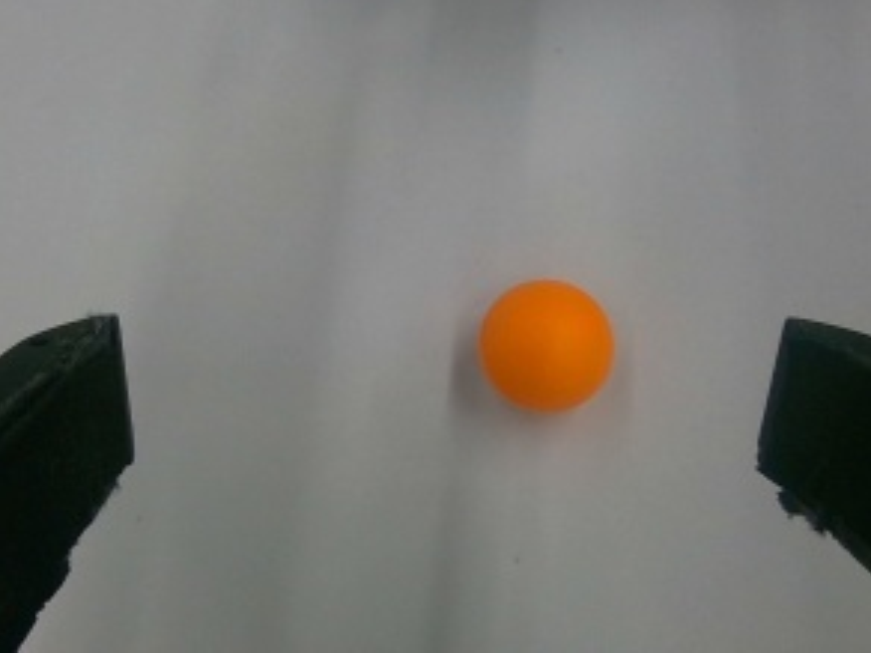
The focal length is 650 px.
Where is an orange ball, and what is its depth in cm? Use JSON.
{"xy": [547, 344], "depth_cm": 18.6}
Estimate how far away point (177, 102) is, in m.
0.28
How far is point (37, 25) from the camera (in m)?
0.30
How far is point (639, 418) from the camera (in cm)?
20.9
